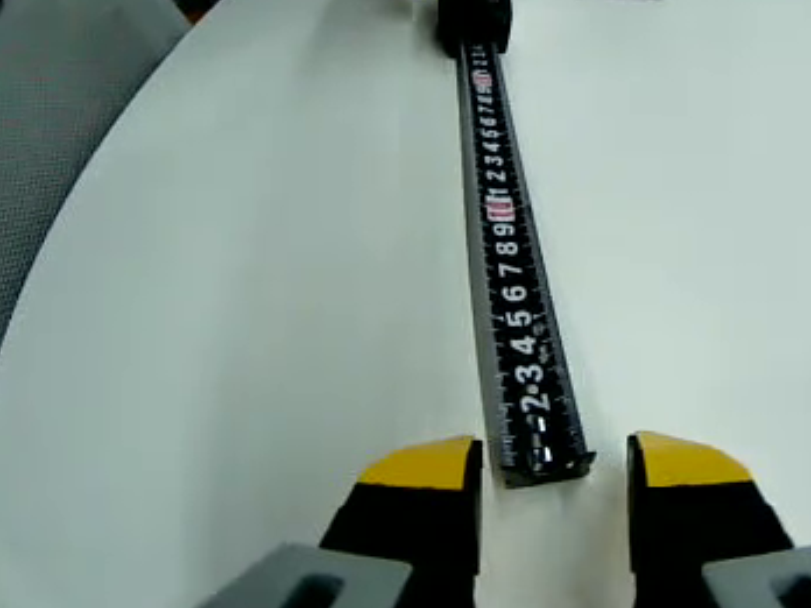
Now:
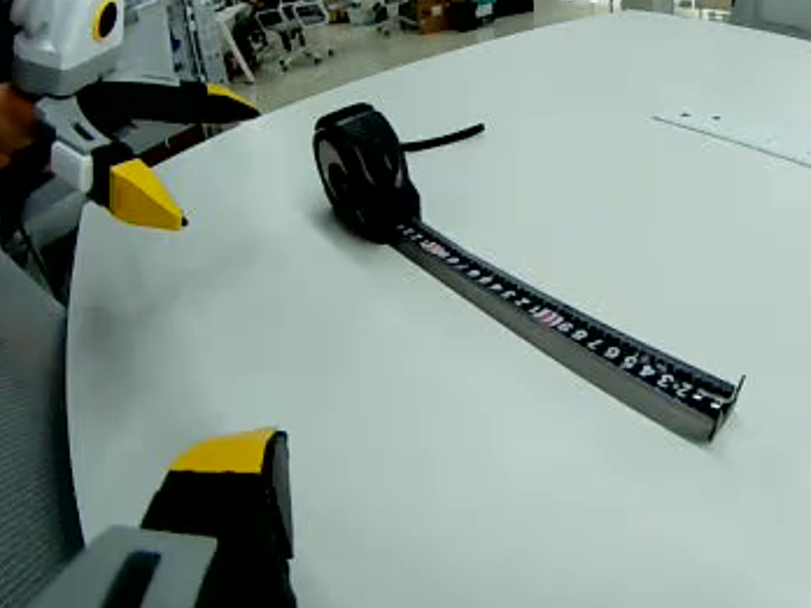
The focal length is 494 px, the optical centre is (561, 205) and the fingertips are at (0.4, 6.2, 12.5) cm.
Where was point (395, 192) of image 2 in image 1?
[483, 5]
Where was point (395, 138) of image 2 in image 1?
out of view
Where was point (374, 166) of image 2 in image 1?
out of view
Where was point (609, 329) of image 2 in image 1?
[539, 264]
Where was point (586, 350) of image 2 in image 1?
[490, 270]
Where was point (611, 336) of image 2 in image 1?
[534, 274]
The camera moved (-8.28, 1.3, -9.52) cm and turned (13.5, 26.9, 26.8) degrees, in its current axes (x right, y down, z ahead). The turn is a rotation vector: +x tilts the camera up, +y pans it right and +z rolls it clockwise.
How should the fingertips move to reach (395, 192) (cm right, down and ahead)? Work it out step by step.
Same point in image 1: (483, 5)
Lens distortion: small
With the camera's turn undone = (483, 5) rotated by (-13.5, -26.9, -26.8) degrees = (148, 223)
Disparity in x = 148 − 395 = -247 px
Pixels from centre = 148 − 561 = -413 px
Depth = (focal length × move right − pixels from centre × move ahead) / disparity = (494 × (-8.28) − (-413) × (-9.52)) / (-247) = (-4090.32 − 3931.76) / (-247) = -8022.08 / (-247) = 32.5 cm
Right of the camera ≈ -11.4 cm
Down from the camera ≈ -0.9 cm
From the fingertips = (right, down, depth) − fingertips = (-11.4, -0.9, 32.5) − (0.4, 6.2, 12.5) = (-11.8, -7.1, 20.0) cm
Between the fingers? no
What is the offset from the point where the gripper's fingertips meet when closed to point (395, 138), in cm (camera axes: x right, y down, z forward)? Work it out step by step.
Same point in image 1: out of view, so can't triangulate
Depth ≈ 32.0 cm
Right of the camera ≈ -11.3 cm
Down from the camera ≈ -4.6 cm
From the fingertips = (right, down, depth) − fingertips = (-11.3, -4.6, 32.0) − (0.4, 6.2, 12.5) = (-11.7, -10.8, 19.5) cm
Between the fingers? no
